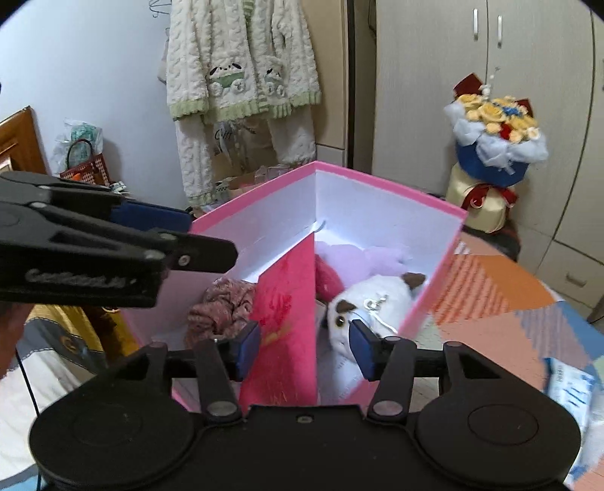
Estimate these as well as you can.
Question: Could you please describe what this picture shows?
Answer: The picture shows a black gripper before a white box with pink edges that contains soft toys, a crumpled pinkish fabric item and a red panel, in a room with hanging knitted clothes, pale cabinets and a bouquet of flowers.

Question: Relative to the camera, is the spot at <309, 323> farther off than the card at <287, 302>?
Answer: no

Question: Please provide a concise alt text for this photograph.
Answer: A robotic gripper is positioned in front of an open pink-edged box holding plush toys.

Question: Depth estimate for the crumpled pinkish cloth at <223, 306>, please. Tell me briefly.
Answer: The crumpled pinkish cloth at <223, 306> sits about 26.8 cm away.

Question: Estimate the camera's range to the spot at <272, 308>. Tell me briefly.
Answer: About 24.9 cm from the camera.

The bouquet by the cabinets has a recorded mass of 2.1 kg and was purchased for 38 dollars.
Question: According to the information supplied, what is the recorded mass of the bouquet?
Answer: The recorded mass of the bouquet is 2.1 kg.

